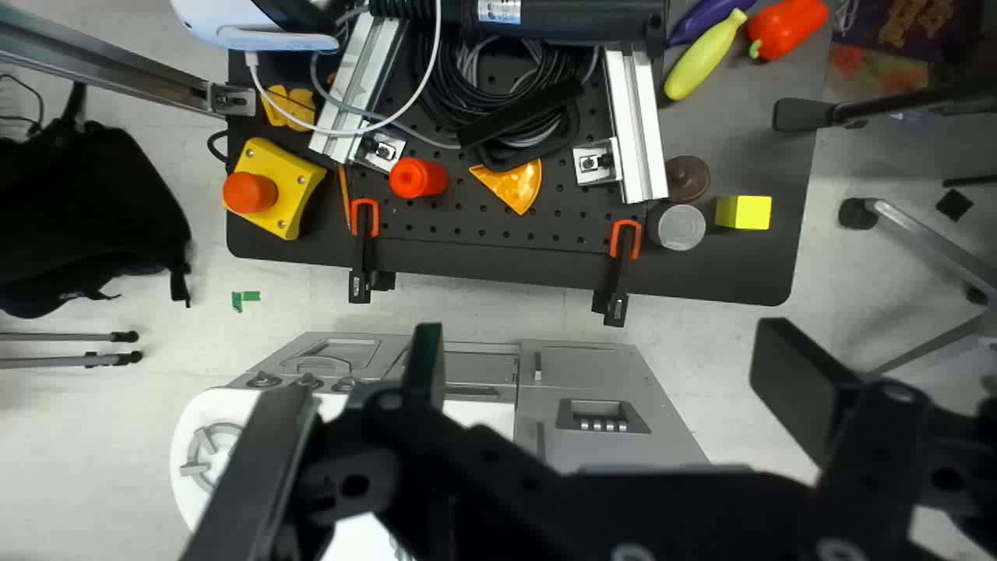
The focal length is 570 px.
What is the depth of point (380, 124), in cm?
53.3
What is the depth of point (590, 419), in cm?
86.8
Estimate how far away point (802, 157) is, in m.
0.56
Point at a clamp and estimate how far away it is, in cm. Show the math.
Location: (611, 298)
Opposite edges: (605, 325), (627, 220)
Span in pixels = sqrt((627 - 605)^2 + (325 - 220)^2) = 107 px
Real span ≈ 10.8 cm
Distance from the camera = focal length * real span / span in pixels = 570 * 10.8 / 107 = 57.5 cm
